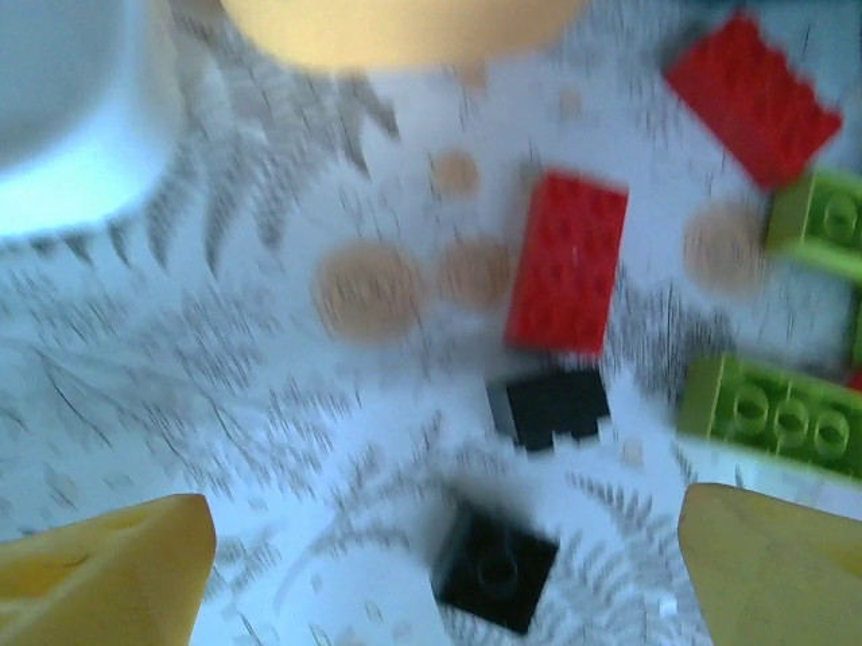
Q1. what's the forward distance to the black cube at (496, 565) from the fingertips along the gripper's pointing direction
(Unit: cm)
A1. The black cube at (496, 565) is 4.7 cm ahead.

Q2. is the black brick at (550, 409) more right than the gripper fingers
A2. Yes.

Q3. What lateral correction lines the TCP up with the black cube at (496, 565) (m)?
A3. Roughly 0.017 m right.

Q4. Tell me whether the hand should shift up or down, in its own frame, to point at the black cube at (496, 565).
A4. It's down in the gripper's frame.

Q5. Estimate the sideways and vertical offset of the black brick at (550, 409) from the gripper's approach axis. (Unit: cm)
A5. Move 3.4 cm right and 2.5 cm down.

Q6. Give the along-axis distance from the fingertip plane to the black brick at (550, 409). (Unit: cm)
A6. 6.8 cm ahead.

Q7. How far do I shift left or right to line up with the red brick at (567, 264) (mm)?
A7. 44 mm right, roughly.

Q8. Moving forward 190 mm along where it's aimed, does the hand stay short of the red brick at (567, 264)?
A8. No.

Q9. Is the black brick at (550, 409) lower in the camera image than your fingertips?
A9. No.

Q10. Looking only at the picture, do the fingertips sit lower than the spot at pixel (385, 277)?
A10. Yes.

